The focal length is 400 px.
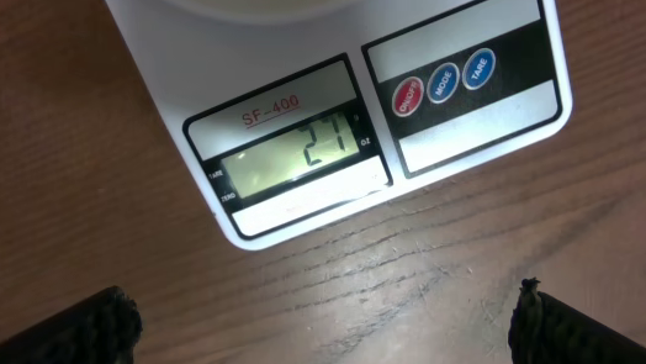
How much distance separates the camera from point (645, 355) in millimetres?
65

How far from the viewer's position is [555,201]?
183mm

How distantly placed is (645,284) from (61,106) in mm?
283

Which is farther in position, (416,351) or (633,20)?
(416,351)

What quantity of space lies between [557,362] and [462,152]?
0.308 feet

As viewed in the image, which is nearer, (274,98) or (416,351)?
(274,98)

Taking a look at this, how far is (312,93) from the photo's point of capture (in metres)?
0.149

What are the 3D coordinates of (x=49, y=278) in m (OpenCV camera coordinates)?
(-0.128, 0.045, 0.188)

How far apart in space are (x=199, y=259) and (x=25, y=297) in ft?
0.280

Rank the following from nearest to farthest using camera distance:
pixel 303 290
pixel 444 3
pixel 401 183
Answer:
pixel 444 3 → pixel 401 183 → pixel 303 290

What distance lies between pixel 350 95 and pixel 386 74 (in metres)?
0.015

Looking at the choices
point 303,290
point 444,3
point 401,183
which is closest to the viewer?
point 444,3

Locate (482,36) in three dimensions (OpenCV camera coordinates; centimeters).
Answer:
(5.9, -5.4, 14.6)

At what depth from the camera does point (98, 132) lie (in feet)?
0.566

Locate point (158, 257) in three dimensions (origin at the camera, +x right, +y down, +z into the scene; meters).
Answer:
(-0.076, 0.035, 0.186)

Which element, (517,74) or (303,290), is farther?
(303,290)

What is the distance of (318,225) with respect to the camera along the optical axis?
168mm

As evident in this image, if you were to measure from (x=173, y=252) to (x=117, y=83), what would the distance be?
7.8 cm

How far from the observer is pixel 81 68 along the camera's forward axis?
16.6 cm

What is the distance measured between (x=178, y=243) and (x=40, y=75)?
0.300 feet

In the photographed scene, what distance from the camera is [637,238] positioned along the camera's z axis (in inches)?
7.38

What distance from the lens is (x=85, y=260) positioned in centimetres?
18.6

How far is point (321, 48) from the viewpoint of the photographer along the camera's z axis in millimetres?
145
